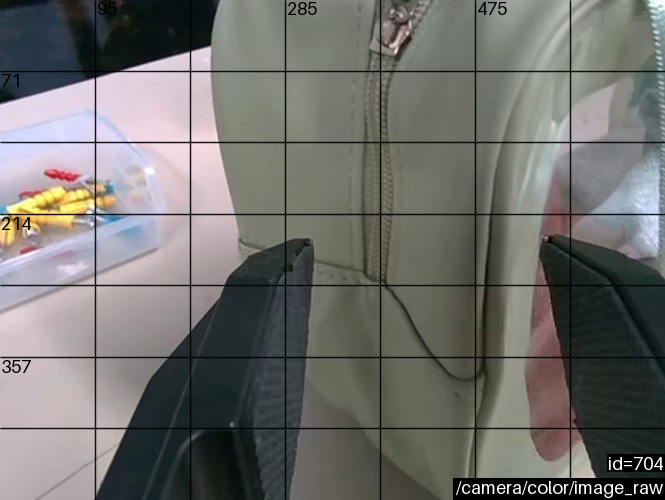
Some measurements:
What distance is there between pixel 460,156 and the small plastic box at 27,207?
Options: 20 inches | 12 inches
12 inches
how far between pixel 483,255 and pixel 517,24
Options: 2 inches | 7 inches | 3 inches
2 inches
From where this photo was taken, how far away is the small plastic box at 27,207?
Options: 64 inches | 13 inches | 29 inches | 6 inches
13 inches
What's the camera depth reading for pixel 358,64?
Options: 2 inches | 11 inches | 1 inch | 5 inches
5 inches
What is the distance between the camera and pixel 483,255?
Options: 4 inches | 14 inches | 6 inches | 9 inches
4 inches
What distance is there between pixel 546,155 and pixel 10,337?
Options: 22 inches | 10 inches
10 inches
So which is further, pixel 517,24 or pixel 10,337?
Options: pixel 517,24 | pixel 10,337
pixel 10,337
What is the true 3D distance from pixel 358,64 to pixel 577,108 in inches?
2 inches
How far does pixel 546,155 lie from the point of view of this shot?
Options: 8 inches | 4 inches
4 inches
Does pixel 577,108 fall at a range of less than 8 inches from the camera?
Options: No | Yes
Yes
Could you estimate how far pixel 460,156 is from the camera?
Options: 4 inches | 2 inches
4 inches
